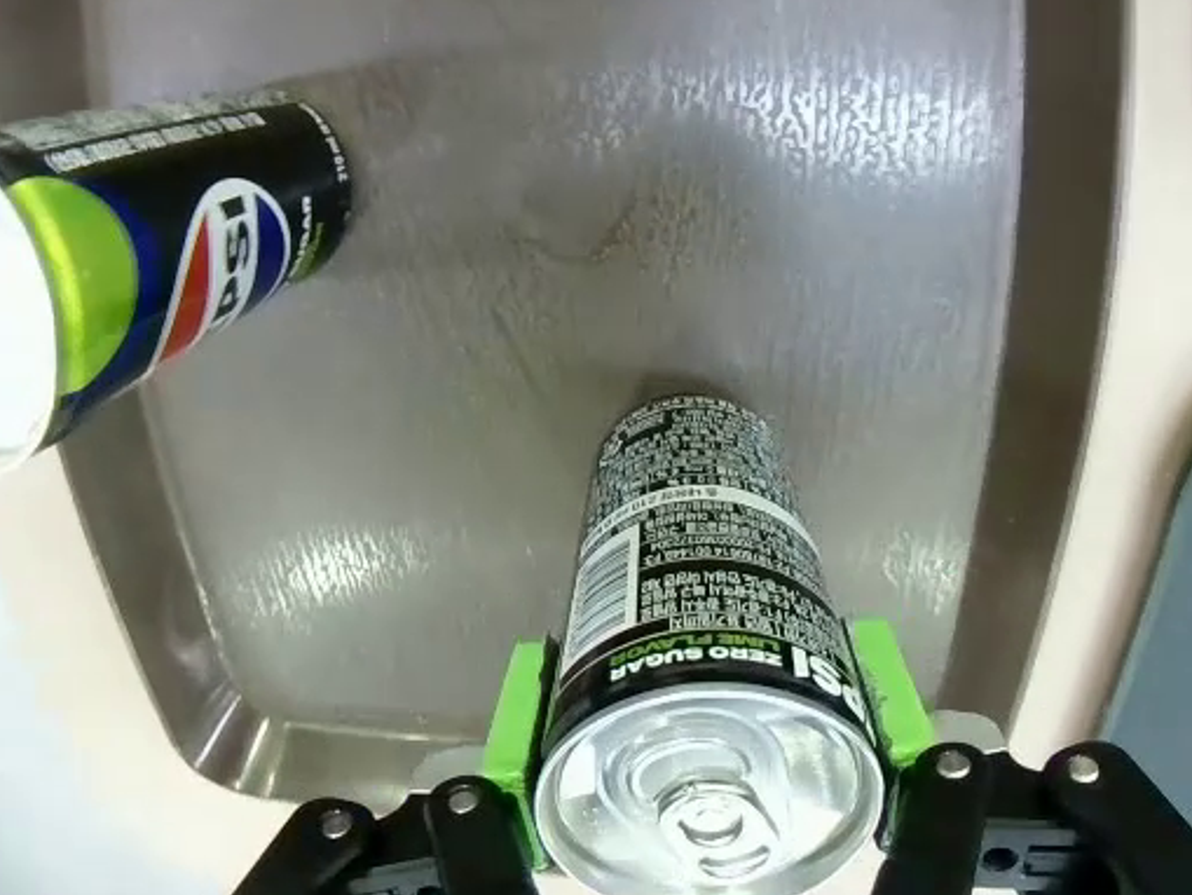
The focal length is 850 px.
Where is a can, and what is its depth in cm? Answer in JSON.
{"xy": [710, 779], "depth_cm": 10.6}
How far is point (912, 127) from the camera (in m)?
0.19
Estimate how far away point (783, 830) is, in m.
0.11
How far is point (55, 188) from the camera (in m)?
0.10
